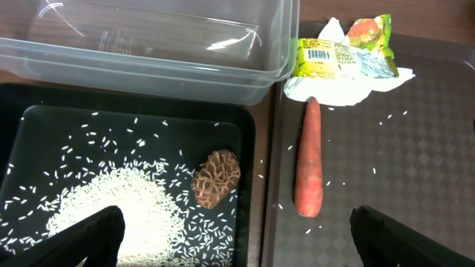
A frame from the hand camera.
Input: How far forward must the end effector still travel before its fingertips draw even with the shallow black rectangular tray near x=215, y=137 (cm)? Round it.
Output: 18
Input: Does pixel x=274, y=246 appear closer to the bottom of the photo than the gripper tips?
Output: Yep
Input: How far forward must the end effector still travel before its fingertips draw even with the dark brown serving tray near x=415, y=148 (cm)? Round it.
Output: 19
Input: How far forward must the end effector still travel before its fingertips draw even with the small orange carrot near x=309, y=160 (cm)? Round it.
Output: 15
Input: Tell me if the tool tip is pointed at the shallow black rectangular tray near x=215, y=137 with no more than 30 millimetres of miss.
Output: Nope
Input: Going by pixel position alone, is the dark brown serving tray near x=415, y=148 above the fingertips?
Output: Yep
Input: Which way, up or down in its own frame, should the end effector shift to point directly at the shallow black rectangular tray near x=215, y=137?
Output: down
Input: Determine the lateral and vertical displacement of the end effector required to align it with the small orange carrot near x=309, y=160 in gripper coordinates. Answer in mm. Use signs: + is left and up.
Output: -76, -68
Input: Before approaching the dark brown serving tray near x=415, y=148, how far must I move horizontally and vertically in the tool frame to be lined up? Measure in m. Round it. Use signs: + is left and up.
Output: -0.22, -0.08
